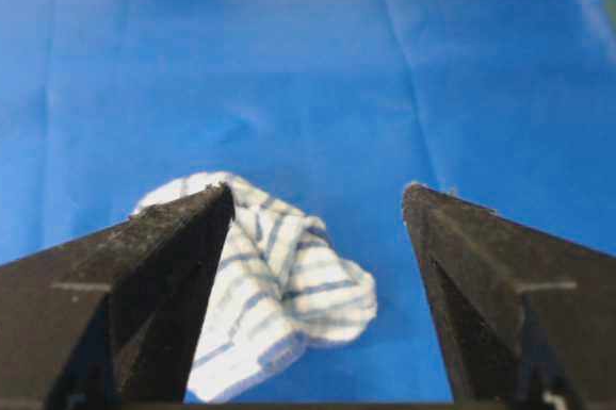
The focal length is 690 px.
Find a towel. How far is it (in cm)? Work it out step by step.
Location: (264, 269)
Endpoints: (232, 174), (290, 365)
Apparent size = sqrt((290 - 232)**2 + (365 - 174)**2) = 200 px
True size ~ 11.6 cm
Distance = focal length * true size / apparent size = 690 * 11.6 / 200 = 40.0 cm
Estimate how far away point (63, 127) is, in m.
0.506
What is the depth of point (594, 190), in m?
0.508
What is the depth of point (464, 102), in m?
0.549
